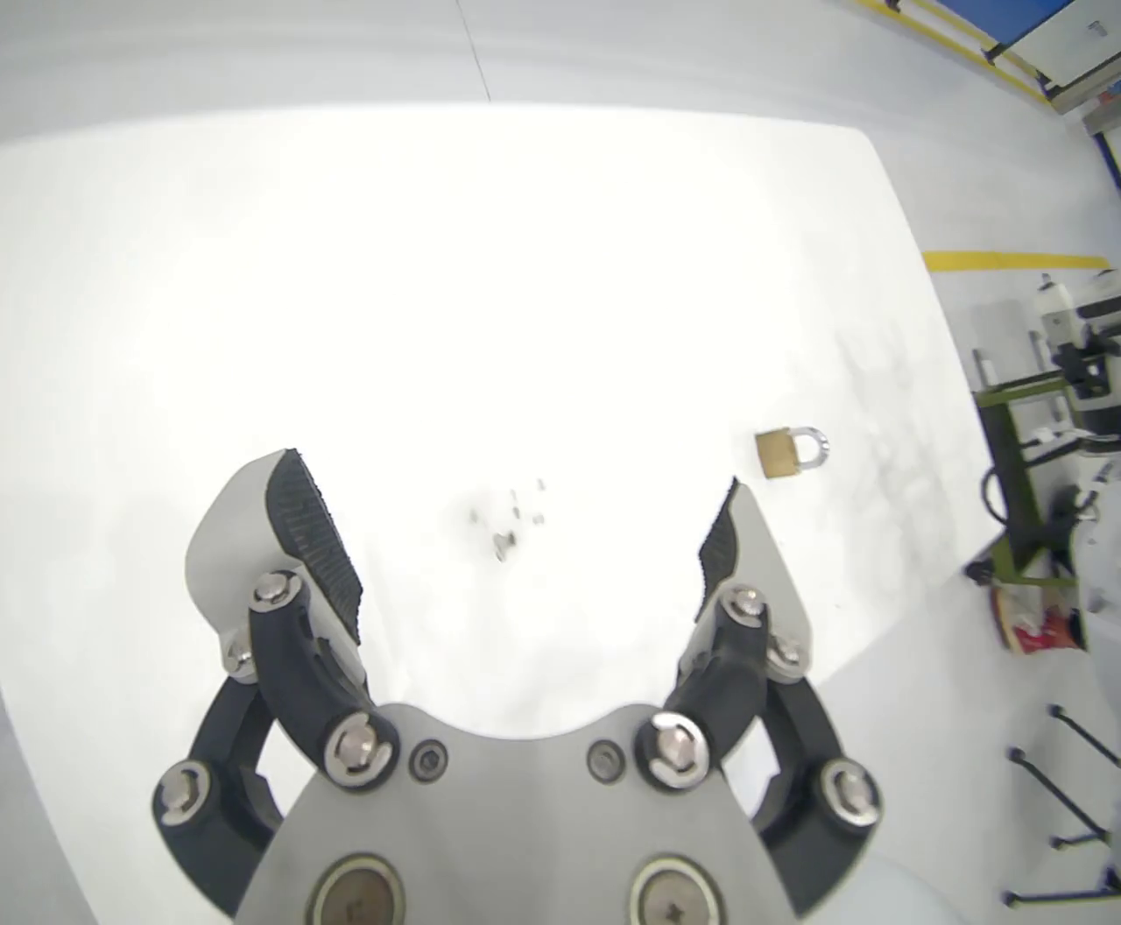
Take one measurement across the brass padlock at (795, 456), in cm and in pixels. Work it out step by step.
True size ≈ 4.1 cm
Opposite edges: (789, 428), (799, 473)
Apparent size = √((799 - 789)² + (473 - 428)²) = 46 px
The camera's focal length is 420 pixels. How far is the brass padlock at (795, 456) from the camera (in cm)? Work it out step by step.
Depth = focal length · true size / apparent size = 420 · 4.1 / 46 = 37.4 cm
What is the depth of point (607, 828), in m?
0.05
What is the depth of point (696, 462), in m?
0.37
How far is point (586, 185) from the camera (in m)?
0.37
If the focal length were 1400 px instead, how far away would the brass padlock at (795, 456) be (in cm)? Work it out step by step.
Depth = focal length · true size / apparent size = 1400 · 4.1 / 46 = 124.8 cm
